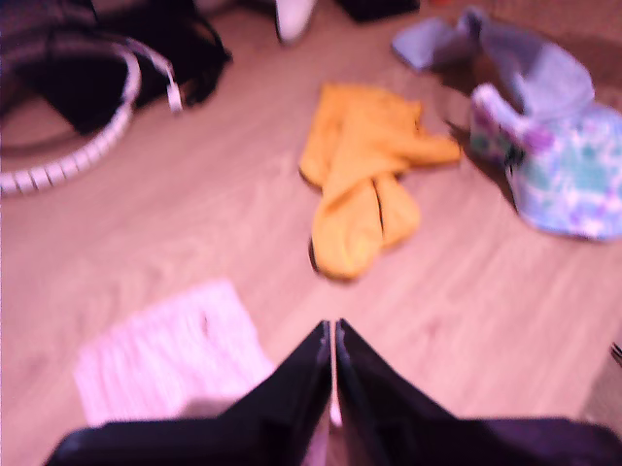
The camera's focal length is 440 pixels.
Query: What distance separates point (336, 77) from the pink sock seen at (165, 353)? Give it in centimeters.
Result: about 34.2 cm
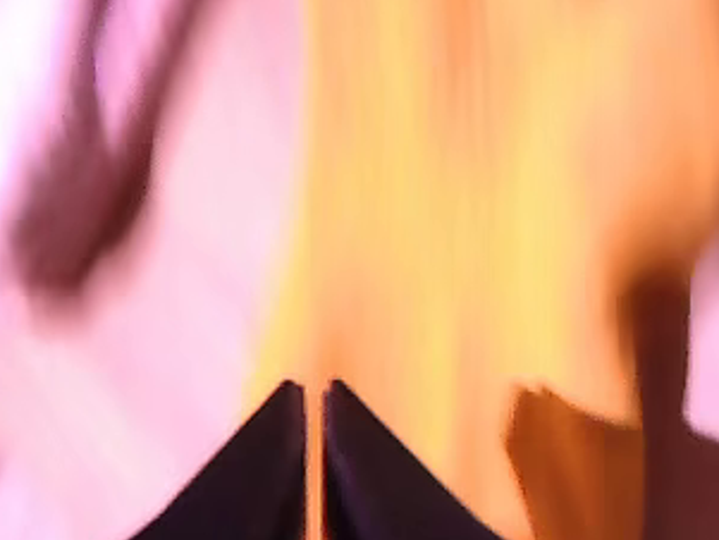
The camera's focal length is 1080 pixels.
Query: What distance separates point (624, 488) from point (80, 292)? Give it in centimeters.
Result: about 11.5 cm
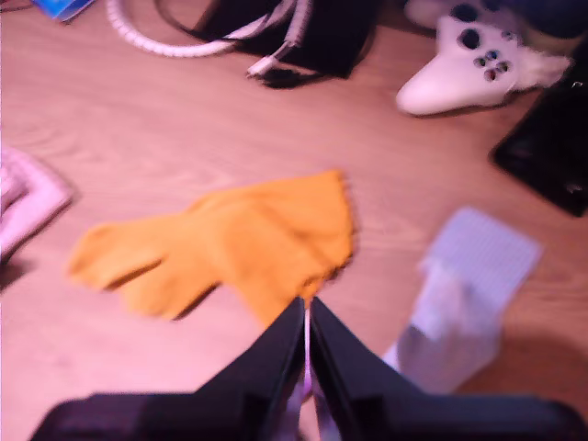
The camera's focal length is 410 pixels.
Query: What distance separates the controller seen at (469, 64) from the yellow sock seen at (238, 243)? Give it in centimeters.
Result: about 25.8 cm
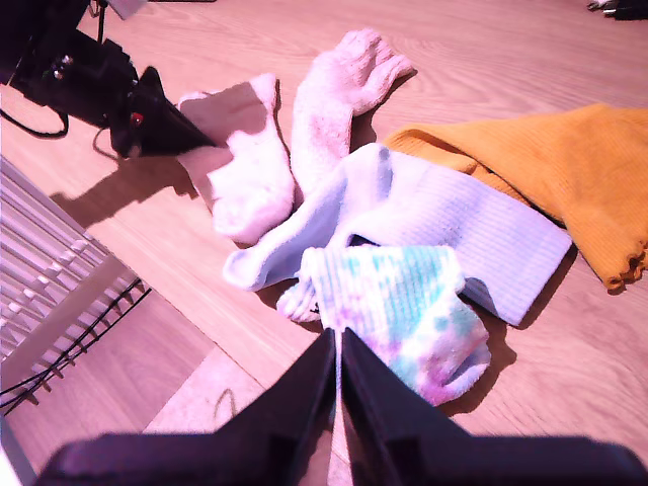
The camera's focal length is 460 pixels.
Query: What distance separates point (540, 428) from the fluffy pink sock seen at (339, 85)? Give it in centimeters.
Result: about 30.6 cm
